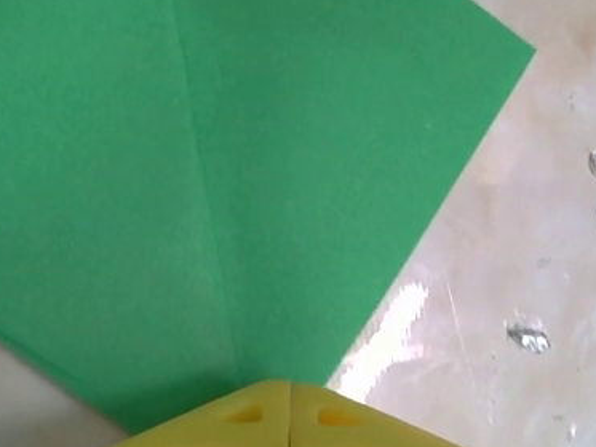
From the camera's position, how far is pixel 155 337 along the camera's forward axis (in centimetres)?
9.2

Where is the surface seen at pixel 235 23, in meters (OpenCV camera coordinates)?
(-0.011, -0.035, 0.107)

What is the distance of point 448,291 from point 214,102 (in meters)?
0.055

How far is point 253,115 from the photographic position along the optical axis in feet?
0.345

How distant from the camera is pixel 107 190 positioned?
92 mm

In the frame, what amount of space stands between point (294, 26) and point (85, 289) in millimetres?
58

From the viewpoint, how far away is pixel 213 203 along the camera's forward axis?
0.099 metres

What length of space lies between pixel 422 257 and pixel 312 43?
0.044 metres

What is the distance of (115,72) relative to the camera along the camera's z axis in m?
0.096

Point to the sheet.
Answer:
[106, 120]

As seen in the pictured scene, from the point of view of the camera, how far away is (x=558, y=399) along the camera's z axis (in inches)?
4.95

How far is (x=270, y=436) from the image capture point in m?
0.076

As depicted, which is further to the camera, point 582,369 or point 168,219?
point 582,369

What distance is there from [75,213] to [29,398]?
0.026 m

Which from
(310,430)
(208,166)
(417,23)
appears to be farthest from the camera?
(417,23)

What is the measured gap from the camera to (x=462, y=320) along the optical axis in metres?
0.119

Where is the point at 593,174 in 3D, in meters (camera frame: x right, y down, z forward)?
(0.066, -0.011, 0.142)

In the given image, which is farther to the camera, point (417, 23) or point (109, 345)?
point (417, 23)
